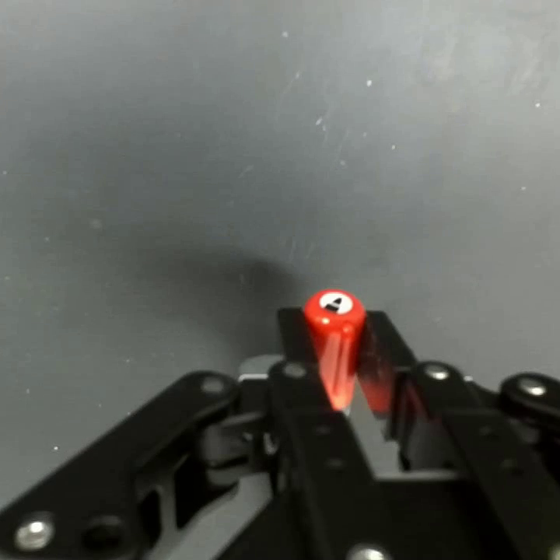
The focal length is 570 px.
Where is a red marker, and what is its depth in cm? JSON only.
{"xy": [332, 309], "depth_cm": 16.1}
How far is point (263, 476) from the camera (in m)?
0.23
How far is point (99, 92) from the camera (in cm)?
16.9
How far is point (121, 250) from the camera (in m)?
0.19
